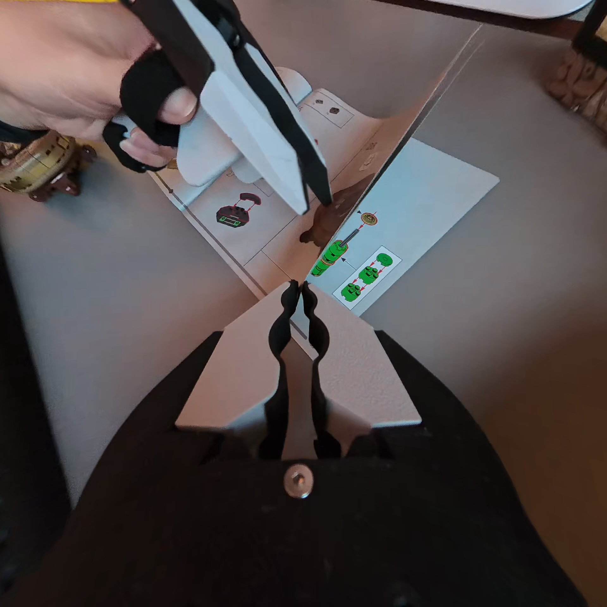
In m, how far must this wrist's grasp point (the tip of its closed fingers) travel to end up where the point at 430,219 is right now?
0.103

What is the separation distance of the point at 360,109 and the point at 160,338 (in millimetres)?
262

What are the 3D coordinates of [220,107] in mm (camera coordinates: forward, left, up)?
(108, 35, 84)

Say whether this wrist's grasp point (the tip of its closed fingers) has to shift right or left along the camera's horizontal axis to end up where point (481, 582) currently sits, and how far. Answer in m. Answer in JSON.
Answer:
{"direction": "right", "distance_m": 0.029}

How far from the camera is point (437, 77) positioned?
21.5 cm

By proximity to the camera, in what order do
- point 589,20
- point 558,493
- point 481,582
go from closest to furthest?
point 481,582
point 558,493
point 589,20

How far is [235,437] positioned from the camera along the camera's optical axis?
6.3 cm

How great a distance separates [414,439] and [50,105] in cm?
23.3

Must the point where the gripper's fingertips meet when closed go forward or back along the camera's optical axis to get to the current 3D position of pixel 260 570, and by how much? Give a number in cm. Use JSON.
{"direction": "back", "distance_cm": 11.3}

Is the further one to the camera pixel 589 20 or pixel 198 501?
pixel 589 20

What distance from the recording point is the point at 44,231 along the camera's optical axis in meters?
0.301

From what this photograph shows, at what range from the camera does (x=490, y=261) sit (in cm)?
15.8

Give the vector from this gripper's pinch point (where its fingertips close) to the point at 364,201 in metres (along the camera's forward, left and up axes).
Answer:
(0.042, -0.048, 0.065)

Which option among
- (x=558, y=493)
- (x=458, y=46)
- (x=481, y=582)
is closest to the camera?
(x=481, y=582)

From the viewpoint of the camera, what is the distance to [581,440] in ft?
0.397

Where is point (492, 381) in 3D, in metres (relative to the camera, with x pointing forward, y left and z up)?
(0.138, -0.102, -0.042)

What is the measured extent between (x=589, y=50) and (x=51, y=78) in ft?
0.996

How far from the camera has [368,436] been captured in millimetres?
62

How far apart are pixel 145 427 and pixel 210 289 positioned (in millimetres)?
156

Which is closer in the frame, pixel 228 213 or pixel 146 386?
pixel 146 386

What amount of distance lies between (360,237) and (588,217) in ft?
0.434

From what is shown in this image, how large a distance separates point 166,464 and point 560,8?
1.253 ft

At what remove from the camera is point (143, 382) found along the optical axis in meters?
0.197

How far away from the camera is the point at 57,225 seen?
29.7 cm

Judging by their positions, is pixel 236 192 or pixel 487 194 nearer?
pixel 487 194

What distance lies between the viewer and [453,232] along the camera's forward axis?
6.68 inches

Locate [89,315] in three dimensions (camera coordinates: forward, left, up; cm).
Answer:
(23.5, 19.8, -1.1)
